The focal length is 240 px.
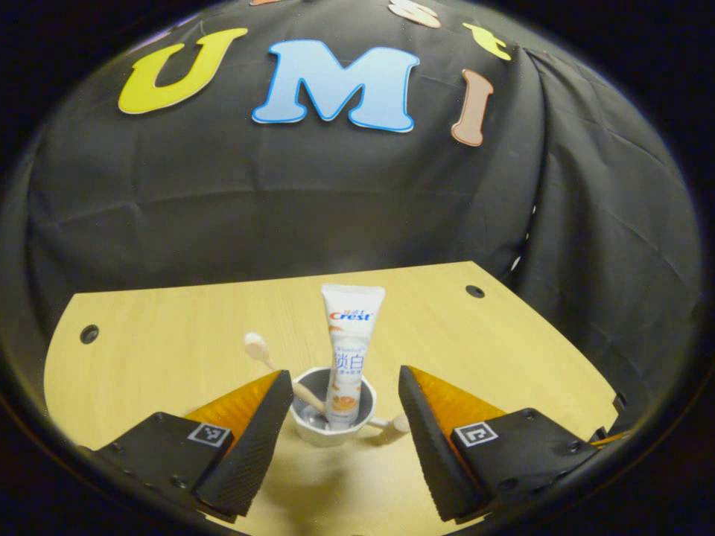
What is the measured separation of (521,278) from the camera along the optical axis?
0.980 meters

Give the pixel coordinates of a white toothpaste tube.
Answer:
[351,345]

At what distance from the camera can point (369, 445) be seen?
0.762ft

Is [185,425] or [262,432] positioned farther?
[262,432]

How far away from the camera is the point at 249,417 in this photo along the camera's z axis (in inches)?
3.05

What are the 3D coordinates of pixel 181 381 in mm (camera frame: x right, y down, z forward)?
(-272, 203, 256)

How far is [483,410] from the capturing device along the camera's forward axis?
0.079 meters

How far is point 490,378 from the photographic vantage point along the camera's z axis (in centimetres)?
33.9

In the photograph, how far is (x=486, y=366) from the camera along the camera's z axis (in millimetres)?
367

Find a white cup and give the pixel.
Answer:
(331, 438)

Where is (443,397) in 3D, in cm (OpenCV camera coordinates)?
(4.5, 7.3, 9.8)

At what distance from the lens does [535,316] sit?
52.2cm

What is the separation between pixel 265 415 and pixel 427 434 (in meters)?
0.071

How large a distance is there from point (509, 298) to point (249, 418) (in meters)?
0.712

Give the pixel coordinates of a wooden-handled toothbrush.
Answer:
[255, 345]

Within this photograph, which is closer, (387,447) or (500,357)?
(387,447)

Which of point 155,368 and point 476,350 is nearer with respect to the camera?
point 155,368

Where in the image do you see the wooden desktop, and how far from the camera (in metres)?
(176, 350), 0.302 metres

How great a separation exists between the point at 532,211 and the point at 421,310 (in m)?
0.922

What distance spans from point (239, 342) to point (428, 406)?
0.366 m

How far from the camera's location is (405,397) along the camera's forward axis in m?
0.117

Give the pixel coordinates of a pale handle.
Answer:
(394, 425)
